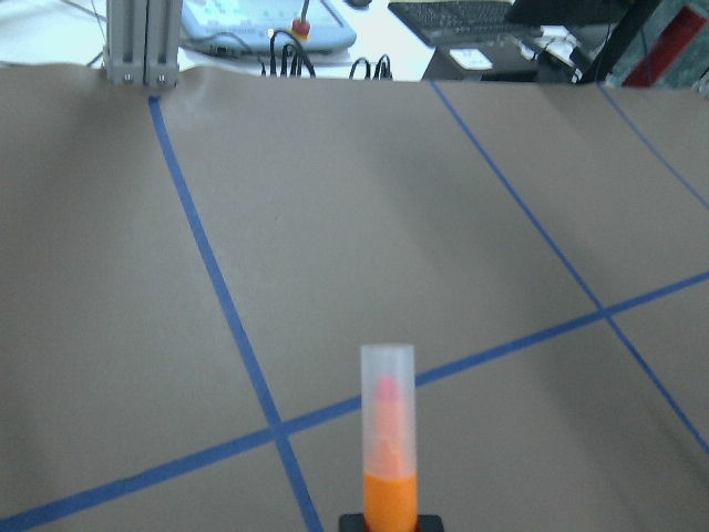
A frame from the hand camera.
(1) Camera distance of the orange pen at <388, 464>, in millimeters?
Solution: 150 mm from the camera.
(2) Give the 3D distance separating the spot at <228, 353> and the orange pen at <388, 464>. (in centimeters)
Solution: 25.7 cm or so.
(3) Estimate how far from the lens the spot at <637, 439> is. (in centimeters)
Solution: It's roughly 47.3 cm from the lens.
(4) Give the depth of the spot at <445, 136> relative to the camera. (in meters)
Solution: I'd say 0.675 m.
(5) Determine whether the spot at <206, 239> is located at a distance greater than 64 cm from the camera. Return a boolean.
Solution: false
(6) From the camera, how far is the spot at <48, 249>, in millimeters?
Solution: The camera is 384 mm from the spot at <48, 249>.
